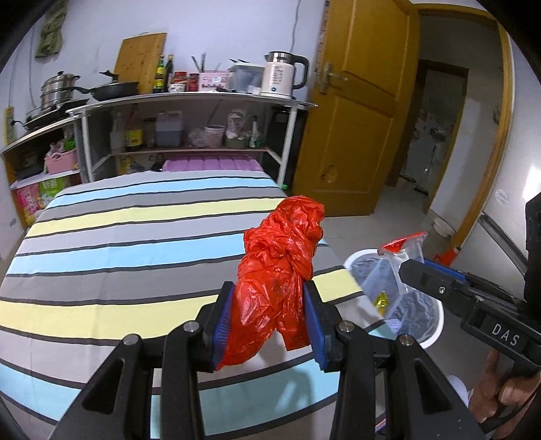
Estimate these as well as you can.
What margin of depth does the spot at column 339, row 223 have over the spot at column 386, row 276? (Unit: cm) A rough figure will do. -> 99 cm.
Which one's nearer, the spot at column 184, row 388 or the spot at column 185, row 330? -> The spot at column 184, row 388.
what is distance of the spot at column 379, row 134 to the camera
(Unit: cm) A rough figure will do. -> 114 cm.
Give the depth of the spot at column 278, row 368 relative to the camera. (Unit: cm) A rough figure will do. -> 16 cm.
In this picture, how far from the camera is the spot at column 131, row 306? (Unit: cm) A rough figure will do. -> 18 cm.
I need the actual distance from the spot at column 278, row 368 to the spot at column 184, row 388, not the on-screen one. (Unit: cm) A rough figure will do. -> 15 cm.
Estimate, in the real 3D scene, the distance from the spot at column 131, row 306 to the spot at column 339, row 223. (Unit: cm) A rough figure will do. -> 139 cm.
